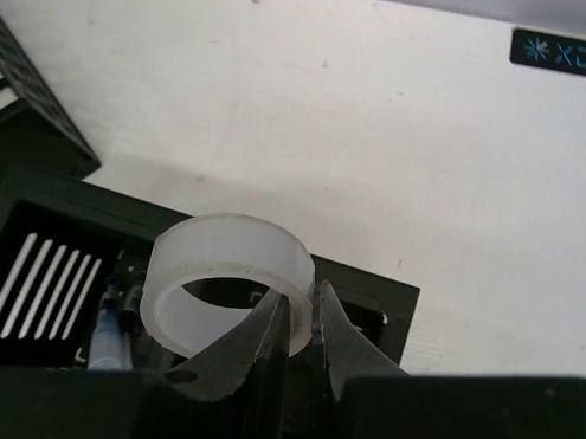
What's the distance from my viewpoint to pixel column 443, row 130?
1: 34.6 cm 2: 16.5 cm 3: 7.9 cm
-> 1
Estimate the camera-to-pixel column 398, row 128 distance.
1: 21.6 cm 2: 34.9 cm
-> 2
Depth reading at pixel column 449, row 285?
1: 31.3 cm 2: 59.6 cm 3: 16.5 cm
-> 1
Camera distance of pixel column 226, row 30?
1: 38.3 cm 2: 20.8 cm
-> 1
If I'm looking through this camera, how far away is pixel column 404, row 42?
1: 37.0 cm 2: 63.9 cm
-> 1
